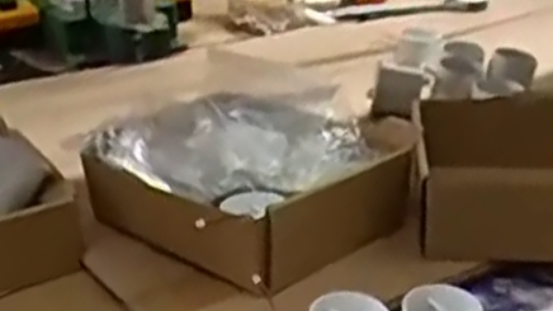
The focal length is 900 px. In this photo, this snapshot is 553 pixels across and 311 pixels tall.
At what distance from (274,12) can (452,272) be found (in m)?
0.752

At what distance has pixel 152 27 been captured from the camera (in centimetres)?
112.3

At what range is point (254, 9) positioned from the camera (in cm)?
133.5

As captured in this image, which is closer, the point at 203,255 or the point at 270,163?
the point at 203,255

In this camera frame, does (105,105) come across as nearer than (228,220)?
No

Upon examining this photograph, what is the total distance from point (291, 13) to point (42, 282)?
74.7cm

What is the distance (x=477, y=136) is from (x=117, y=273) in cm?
40.1

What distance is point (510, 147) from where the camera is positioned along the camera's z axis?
89.0cm

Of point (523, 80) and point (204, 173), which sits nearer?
point (204, 173)

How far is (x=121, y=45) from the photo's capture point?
112.3 centimetres

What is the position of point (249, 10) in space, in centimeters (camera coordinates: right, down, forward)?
(-4.0, -21.0, 131.0)

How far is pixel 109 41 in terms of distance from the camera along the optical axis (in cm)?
112.7

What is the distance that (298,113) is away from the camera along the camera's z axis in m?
0.767

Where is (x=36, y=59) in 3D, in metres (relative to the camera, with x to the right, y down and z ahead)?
(-0.320, -0.128, 1.190)

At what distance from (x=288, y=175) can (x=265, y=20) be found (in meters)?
0.627

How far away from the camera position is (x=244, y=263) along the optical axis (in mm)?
638

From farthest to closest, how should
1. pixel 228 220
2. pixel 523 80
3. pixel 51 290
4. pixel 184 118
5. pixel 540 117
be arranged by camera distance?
pixel 523 80 > pixel 540 117 > pixel 184 118 > pixel 51 290 > pixel 228 220

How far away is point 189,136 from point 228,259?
14.5 centimetres

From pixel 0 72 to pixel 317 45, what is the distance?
1.383 ft

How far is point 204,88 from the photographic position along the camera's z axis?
761 mm

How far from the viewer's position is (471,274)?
0.674 m

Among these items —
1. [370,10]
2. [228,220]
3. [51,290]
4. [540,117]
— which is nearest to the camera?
[228,220]

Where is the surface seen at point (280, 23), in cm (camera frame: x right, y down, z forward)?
(0.6, -19.1, 130.7)
